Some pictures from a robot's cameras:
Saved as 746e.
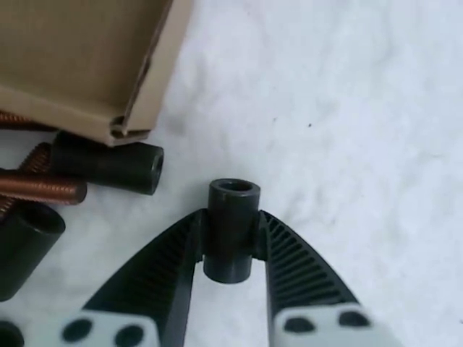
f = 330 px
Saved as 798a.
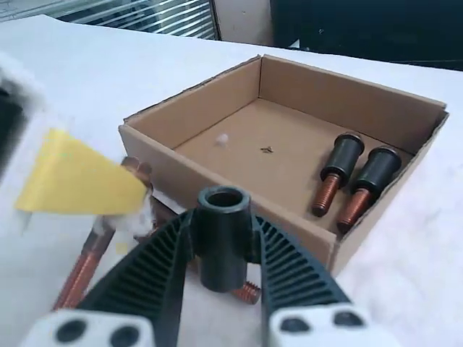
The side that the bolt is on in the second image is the right.
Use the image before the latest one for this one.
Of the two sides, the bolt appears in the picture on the left.
